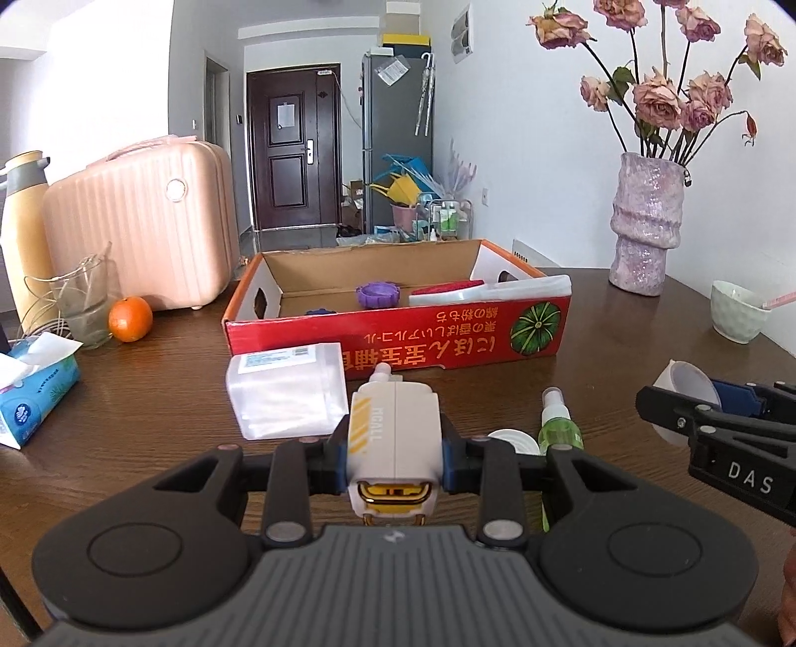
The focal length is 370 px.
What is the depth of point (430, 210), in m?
1.94
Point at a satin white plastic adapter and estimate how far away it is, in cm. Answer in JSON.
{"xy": [394, 438], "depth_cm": 11.6}
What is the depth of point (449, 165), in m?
2.35
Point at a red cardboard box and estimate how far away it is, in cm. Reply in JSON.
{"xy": [398, 338], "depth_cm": 31.9}
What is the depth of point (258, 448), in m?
0.26
